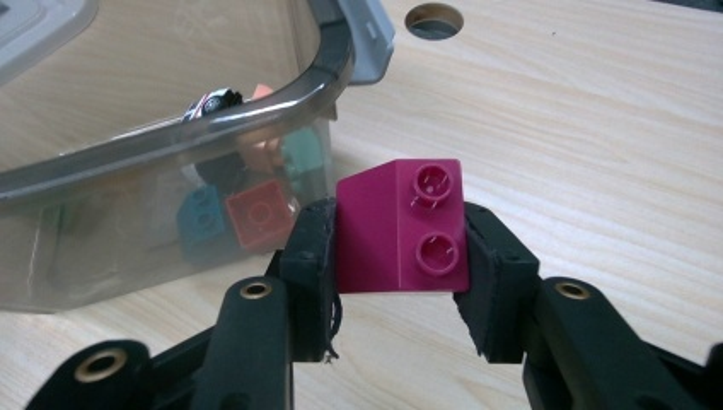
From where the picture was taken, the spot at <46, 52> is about 12.6 inches away.
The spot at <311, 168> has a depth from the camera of 6.5 inches.
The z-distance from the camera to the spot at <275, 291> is 2.7 inches.
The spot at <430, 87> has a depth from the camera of 11.1 inches.
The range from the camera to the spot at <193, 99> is 11.1 inches.
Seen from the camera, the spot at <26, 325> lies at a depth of 8.6 inches.
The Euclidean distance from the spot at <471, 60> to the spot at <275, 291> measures 11.0 inches.
